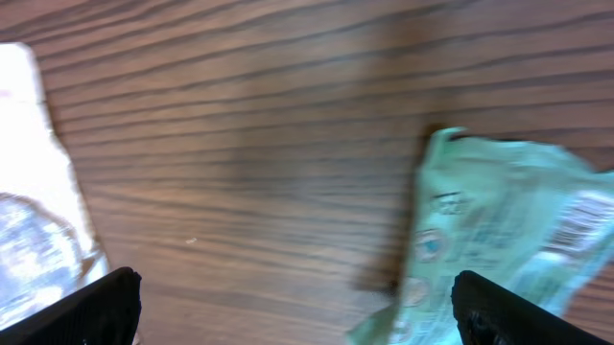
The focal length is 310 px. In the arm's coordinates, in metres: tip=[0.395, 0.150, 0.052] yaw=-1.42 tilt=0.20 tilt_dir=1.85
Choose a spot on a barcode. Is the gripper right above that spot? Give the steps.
Barcode: at (589, 212)
Where the gripper would land: (329, 192)
Error right in the image: about 0.093 m
Error up in the image: about 0.014 m, ignoring height (the point only appears below the landing spot because of the viewpoint)
Image right, in the arm's axes = (cos(yaw), sin(yaw)) = (cos(-1.42), sin(-1.42)) = (0.150, -0.989)
Image up, in the arm's axes = (-sin(yaw), cos(yaw)) = (0.989, 0.150)
Move = error right * image right + error up * image up = 0.093 * (0.150, -0.989) + 0.014 * (0.989, 0.150) = (0.028, -0.090) m
Target = tip + move = (0.395, 0.150) + (0.028, -0.090) = (0.423, 0.060) m
Length of the move = sqrt(0.028^2 + (-0.090)^2) = 0.094 m
Lined up (within 0.02 m)? 0.094 >= 0.02, so no
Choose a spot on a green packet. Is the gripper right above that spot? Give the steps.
Green packet: at (514, 212)
Where the gripper would land: (329, 192)
Error right in the image: about 0.069 m
Error up in the image: about 0.012 m, ignoring height (the point only appears below the landing spot because of the viewpoint)
Image right, in the arm's axes = (cos(yaw), sin(yaw)) = (cos(-1.42), sin(-1.42)) = (0.150, -0.989)
Image up, in the arm's axes = (-sin(yaw), cos(yaw)) = (0.989, 0.150)
Move = error right * image right + error up * image up = 0.069 * (0.150, -0.989) + 0.012 * (0.989, 0.150) = (0.022, -0.066) m
Target = tip + move = (0.395, 0.150) + (0.022, -0.066) = (0.417, 0.084) m
Length of the move = sqrt(0.022^2 + (-0.066)^2) = 0.070 m
Lined up (within 0.02 m)? 0.070 >= 0.02, so no
